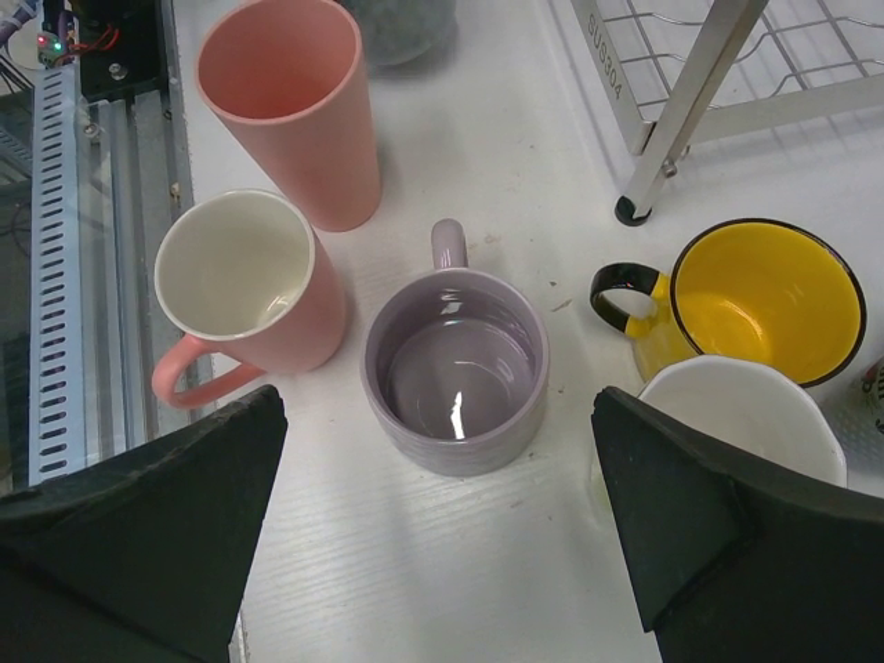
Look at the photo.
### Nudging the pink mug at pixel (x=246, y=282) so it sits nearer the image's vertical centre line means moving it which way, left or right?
right

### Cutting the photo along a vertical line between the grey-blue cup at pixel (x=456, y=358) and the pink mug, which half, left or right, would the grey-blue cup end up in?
right

